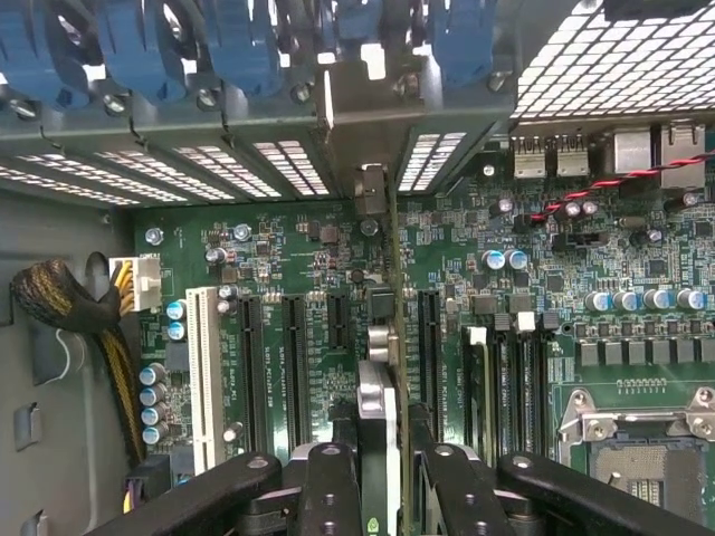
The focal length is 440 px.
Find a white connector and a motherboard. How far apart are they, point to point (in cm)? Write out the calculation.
White connector: pixel (145, 267), depth ≈ 19.2 cm
Motherboard: pixel (587, 306), depth ≈ 19.9 cm
Offset across the image ≈ 19.8 cm
Depth offset = 19.9 - 19.2 = 0.7 cm
Straight-line distance = √(offset across the image² + depth offset²) = √(19.8² + 0.7²) = 19.8 cm
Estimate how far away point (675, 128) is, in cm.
16.8
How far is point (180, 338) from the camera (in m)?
0.20
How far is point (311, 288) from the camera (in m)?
0.20
